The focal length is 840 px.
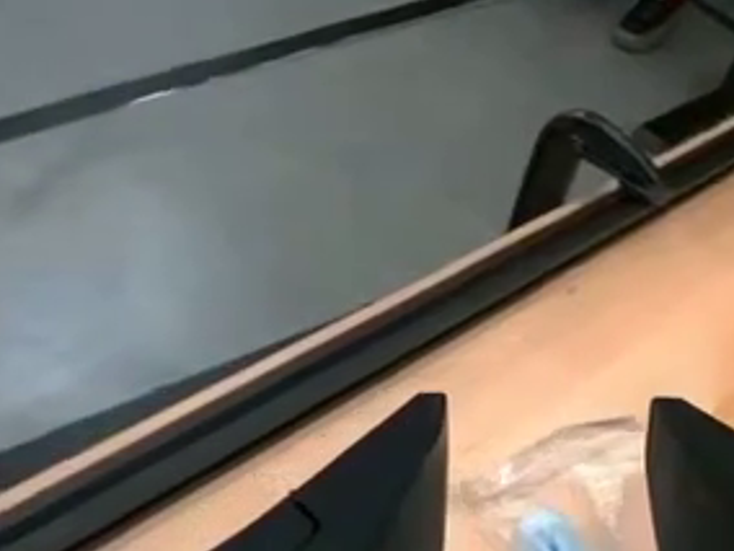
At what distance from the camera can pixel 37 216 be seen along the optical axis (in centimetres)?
154.9

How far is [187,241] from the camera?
5.068 feet

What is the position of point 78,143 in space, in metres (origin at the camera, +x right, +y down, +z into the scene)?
(-0.547, -0.253, 1.689)

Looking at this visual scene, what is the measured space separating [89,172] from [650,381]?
143.4cm

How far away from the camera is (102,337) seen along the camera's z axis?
138.3 centimetres

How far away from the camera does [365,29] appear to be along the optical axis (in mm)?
2106

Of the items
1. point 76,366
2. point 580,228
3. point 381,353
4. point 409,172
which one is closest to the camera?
point 381,353

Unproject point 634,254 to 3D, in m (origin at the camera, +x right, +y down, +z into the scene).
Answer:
(0.144, -0.011, 0.436)

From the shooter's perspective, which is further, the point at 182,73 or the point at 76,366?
the point at 182,73

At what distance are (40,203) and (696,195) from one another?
1.339m

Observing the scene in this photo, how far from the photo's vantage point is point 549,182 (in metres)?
0.485

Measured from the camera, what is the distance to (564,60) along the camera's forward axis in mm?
2124

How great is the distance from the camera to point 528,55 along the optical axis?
212.1cm

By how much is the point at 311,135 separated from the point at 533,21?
82.3cm

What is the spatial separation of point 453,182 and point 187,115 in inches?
22.30

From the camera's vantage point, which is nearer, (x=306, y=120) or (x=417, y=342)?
(x=417, y=342)

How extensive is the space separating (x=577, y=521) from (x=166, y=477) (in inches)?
6.22

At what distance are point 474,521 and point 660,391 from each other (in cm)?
11.6

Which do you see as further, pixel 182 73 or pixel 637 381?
pixel 182 73

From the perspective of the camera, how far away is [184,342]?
4.562 ft

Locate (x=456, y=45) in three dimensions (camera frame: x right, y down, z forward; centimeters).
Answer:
(23.0, -57.9, 210.6)

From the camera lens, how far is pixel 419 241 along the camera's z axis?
63.41 inches

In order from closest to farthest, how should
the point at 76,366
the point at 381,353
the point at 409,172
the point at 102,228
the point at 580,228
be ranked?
1. the point at 381,353
2. the point at 580,228
3. the point at 76,366
4. the point at 102,228
5. the point at 409,172
